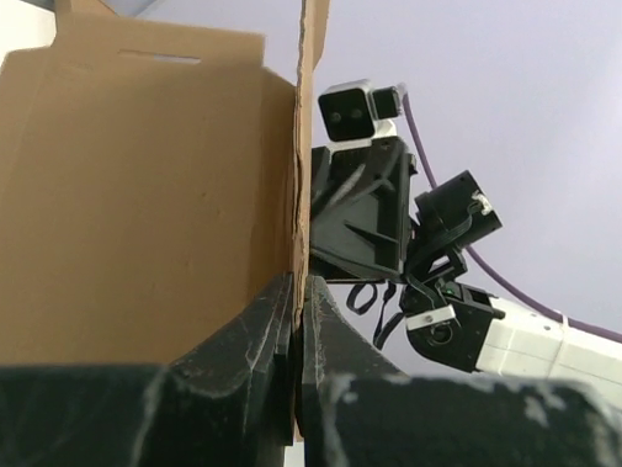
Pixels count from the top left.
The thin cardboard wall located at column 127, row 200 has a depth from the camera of 26.1 cm.
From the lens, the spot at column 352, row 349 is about 8.7 cm away.
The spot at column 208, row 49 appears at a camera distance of 29.6 cm.
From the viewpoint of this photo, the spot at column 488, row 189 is 68.2 cm away.
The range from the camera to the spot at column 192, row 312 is 24.3 cm.
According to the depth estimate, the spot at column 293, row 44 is 72.1 cm from the camera.
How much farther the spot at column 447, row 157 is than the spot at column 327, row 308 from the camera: 57.9 cm.
